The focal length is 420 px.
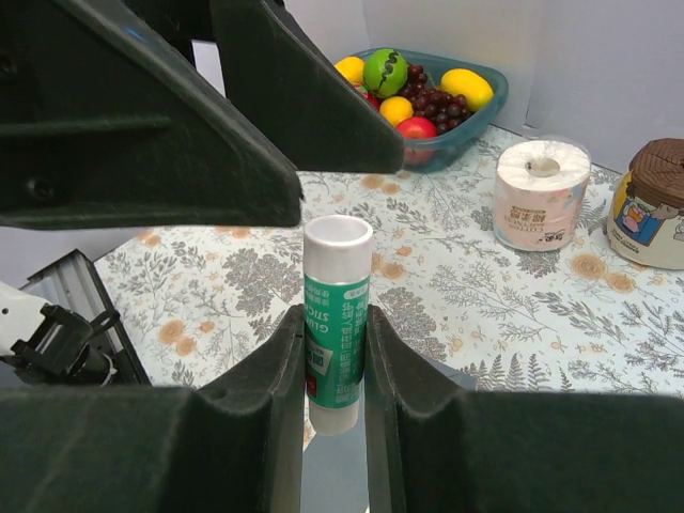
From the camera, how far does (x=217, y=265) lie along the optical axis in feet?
2.221

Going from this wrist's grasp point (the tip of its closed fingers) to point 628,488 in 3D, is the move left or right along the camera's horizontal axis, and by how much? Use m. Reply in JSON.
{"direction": "right", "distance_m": 0.022}

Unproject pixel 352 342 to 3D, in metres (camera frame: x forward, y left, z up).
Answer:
(0.125, -0.003, -0.024)

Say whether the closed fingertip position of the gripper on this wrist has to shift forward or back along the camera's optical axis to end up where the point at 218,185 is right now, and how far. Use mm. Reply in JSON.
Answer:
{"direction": "back", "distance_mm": 55}

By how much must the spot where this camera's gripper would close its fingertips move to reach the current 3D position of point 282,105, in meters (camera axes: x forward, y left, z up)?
(0.008, 0.021, 0.077)

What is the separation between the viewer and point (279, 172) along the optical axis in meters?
0.089

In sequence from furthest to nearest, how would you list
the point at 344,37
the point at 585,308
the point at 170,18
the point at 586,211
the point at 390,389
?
the point at 344,37 > the point at 586,211 > the point at 585,308 > the point at 170,18 > the point at 390,389

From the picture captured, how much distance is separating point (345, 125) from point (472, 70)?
702 millimetres

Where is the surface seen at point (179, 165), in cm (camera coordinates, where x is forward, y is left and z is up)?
(9.6, 3.7, 2.2)

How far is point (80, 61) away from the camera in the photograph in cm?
9.0

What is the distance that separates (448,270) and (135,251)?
54.1 centimetres

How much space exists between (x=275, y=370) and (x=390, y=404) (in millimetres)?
27

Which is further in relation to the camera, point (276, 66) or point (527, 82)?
point (527, 82)

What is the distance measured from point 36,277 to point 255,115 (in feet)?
2.577

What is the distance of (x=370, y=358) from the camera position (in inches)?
4.56

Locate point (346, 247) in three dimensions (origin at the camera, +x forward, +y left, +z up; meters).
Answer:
(0.108, -0.001, 0.004)

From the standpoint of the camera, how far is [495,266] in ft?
1.848

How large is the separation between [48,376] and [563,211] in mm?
639

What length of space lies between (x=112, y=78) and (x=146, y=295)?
2.099 ft

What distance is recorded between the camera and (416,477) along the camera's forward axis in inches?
2.23

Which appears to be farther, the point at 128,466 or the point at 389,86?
the point at 389,86

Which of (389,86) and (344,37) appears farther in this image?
(344,37)

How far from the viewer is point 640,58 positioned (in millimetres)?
542

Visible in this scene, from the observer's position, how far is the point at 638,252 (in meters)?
0.505

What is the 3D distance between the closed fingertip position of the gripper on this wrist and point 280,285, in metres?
0.481

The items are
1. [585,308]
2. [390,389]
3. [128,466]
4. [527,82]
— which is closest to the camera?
[128,466]

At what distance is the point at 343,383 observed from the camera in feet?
0.429
